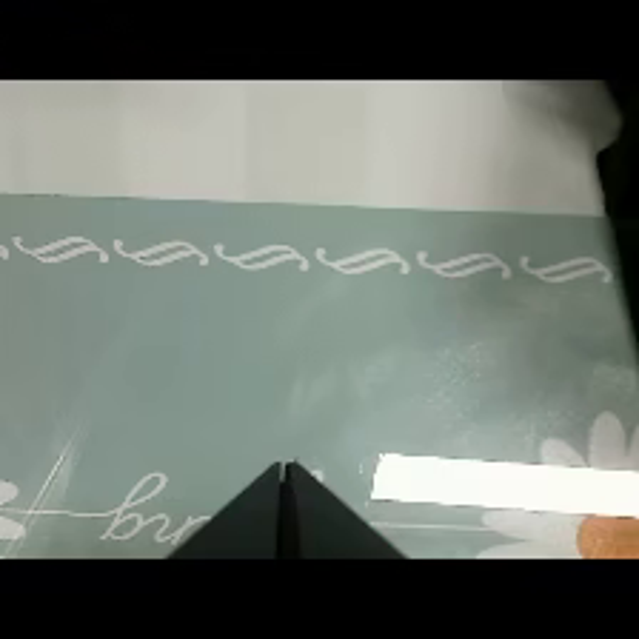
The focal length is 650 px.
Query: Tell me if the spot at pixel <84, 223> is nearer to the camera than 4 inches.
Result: no
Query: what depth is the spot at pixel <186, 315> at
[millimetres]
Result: I'd estimate 247 millimetres.
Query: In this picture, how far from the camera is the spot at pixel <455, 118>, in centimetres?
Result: Maybe 21.7 centimetres.
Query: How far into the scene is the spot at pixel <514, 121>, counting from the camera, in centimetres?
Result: Approximately 22.0 centimetres.
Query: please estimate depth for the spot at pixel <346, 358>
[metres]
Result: The spot at pixel <346, 358> sits about 0.251 metres away.
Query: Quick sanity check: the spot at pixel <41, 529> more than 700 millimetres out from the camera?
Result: no
